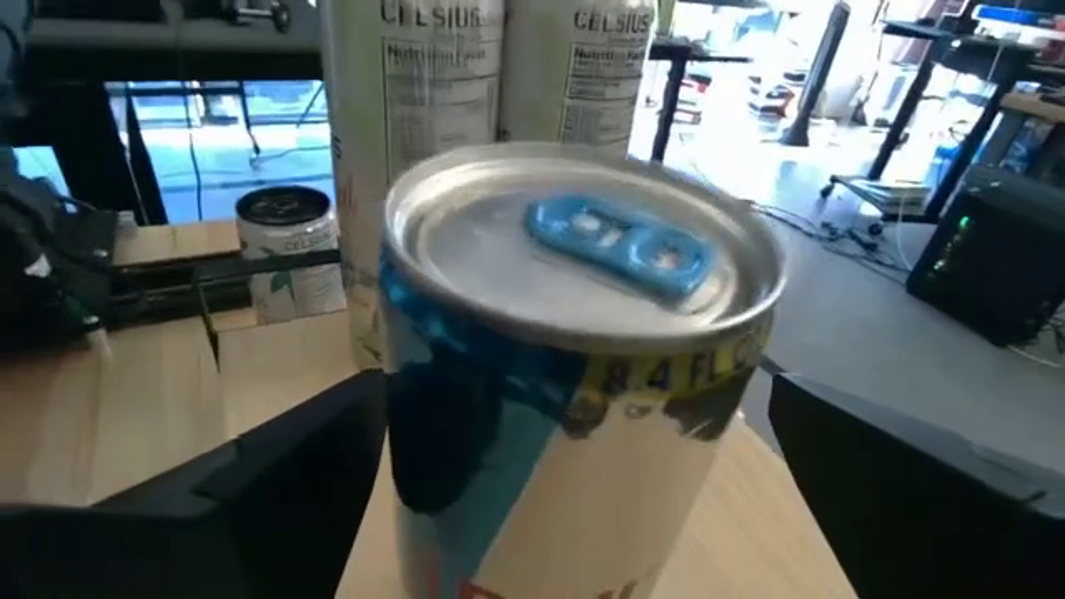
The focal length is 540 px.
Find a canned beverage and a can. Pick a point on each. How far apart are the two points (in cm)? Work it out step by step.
Canned beverage: pixel (583, 273), depth ~ 6.8 cm
Can: pixel (287, 223), depth ~ 31.7 cm
Offset in the image plane ~ 16.2 cm
Depth offset = 31.7 - 6.8 = 24.9 cm
Straight-line distance = sqrt(offset in the image plane**2 + depth offset**2) = sqrt(16.2**2 + 24.9**2) = 29.7 cm
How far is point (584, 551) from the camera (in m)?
0.072
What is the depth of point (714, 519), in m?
0.190
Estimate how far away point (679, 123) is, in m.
3.725
